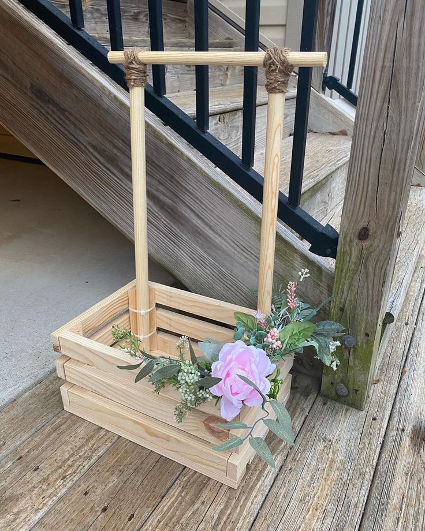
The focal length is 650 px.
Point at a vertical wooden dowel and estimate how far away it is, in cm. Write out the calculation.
Location: (139, 206)
Opposite edges: (137, 86), (146, 350)
Size in the image = sqrt((146 - 137)^2 + (350 - 86)^2) = 264 px
Real size ≈ 46.5 cm
Distance from the camera = focal length * real size / size in the image = 650 * 46.5 / 264 = 114.5 cm
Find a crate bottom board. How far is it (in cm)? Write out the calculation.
Location: (157, 436)
Opposite edges: (60, 391), (244, 472)
Size in the image = sqrt((244 - 60)^2 + (472 - 391)^2) = 201 px
Real size ≈ 33.8 cm
Distance from the camera = focal length * real size / size in the image = 650 * 33.8 / 201 = 109.3 cm
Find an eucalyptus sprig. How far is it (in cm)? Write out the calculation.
Location: (270, 423)
Opposite edges: (218, 451), (286, 410)
Size in the image = sqrt((286 - 218)^2 + (451 - 410)^2) = 79 px
Real size ≈ 11.4 cm
Distance from the camera = focal length * real size / size in the image = 650 * 11.4 / 79 = 93.8 cm
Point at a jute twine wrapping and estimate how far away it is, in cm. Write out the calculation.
Location: (277, 69)
Opposite edges: (276, 92), (277, 48)
Size in the image = sqrt((277 - 276)^2 + (92 - 48)^2) = 44 px
Real size ≈ 6.6 cm
Distance from the camera = focal length * real size / size in the image = 650 * 6.6 / 44 = 97.5 cm
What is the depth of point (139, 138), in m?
1.121
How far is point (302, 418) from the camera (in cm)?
118.7
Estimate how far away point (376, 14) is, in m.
0.985
